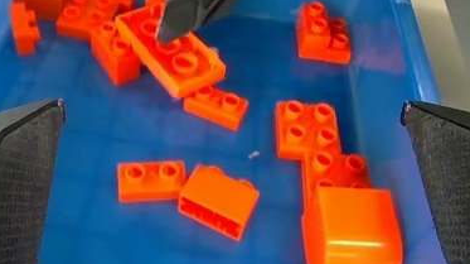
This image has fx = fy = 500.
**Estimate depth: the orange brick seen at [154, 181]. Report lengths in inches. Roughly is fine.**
Somewhere near 9in.

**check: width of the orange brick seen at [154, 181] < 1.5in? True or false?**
true

